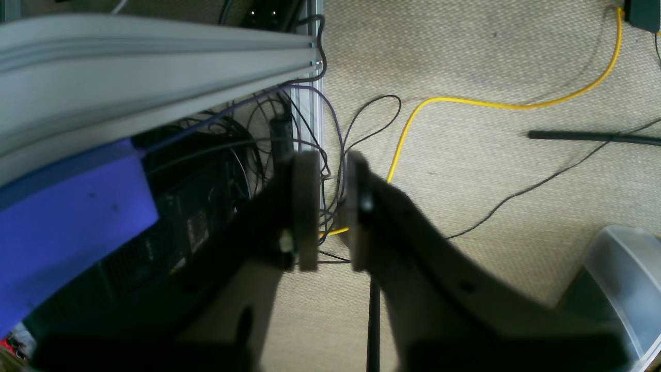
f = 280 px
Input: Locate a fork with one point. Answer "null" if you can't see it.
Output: null
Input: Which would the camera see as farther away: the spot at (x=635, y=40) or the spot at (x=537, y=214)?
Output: the spot at (x=537, y=214)
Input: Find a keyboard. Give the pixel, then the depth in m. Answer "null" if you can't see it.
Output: null
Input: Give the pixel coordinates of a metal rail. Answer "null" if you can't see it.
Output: (x=129, y=51)
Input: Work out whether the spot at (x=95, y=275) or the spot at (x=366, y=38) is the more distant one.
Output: the spot at (x=366, y=38)
